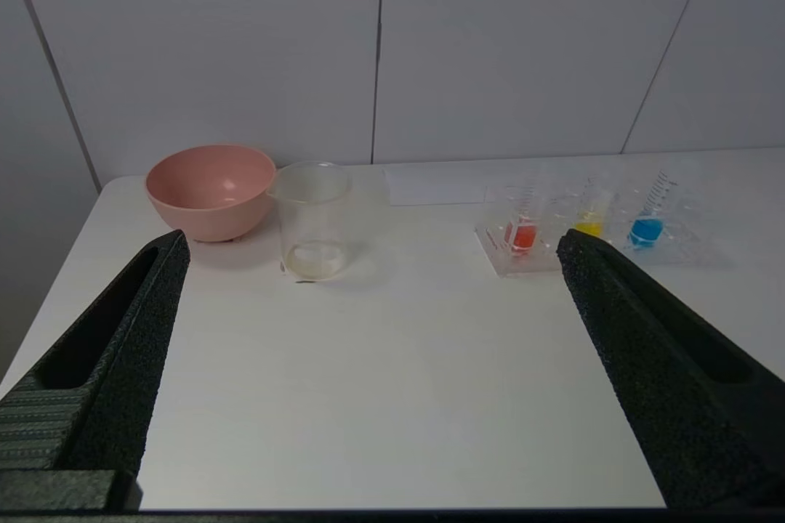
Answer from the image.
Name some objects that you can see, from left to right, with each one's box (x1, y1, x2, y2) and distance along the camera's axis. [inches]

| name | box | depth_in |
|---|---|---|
| pink bowl | [145, 145, 275, 242] | 23.3 |
| clear plastic cup | [267, 161, 351, 281] | 20.4 |
| vial with red liquid | [504, 184, 540, 255] | 19.4 |
| vial with blue liquid | [628, 171, 677, 249] | 19.9 |

